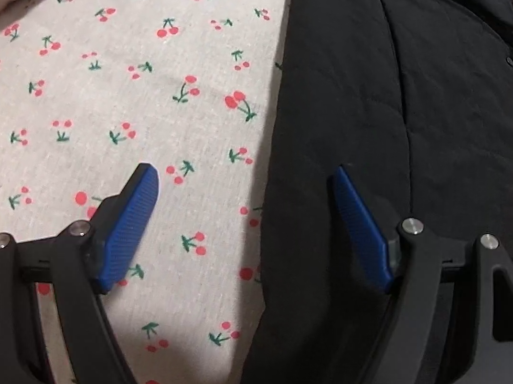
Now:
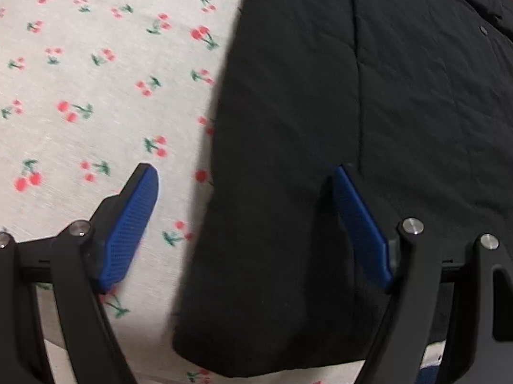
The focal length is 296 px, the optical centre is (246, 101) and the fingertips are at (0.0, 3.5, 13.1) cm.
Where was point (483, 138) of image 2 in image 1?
out of view
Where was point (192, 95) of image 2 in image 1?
[231, 180]
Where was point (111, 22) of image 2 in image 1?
[128, 85]
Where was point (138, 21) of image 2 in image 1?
[159, 84]
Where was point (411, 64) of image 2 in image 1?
[453, 120]
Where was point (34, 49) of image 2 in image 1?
[37, 119]
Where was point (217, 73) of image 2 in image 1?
[257, 151]
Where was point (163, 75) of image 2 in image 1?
[195, 157]
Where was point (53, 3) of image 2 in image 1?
[56, 55]
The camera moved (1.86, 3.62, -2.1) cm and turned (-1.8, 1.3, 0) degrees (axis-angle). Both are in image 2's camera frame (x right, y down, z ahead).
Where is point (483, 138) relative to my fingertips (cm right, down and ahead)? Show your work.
In image 1: out of view, so can't triangulate
Depth by eye ~ 18.1 cm
Right of the camera ~ 19.2 cm
Down from the camera ~ 2.9 cm
Offset = (right, down, depth) - fingertips = (19.2, 2.9, 18.1) - (0.0, 3.5, 13.1) = (19.2, -0.6, 5.0) cm
Between the fingers? no
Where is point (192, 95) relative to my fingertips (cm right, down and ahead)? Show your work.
In image 1: (231, 180)
Lens distortion: small
With the camera's turn undone = (231, 180) rotated by (1.8, -1.3, 0) degrees = (224, 170)
Disparity in y = 170 - 95 = 75 px
Pixels from centre = 170 - 101 = 69 px
Depth = (focal length * move down - pixels from centre * move ahead) / disparity = (296 * 3.62 - 69 * (-2.1)) / 75 = (1071.52 - (-144.9)) / 75 = 1216.42 / 75 = 16.2 cm
Right of the camera = (x - centre x) * depth / focal length = (192 - 246) * 16.2 / 296 = -3.0 cm
Down from the camera = (y - centre y) * depth / focal length = (95 - 101) * 16.2 / 296 = -0.3 cm
Offset = (right, down, depth) - fingertips = (-3.0, -0.3, 16.2) - (0.0, 3.5, 13.1) = (-3.0, -3.8, 3.1) cm
Between the fingers? no
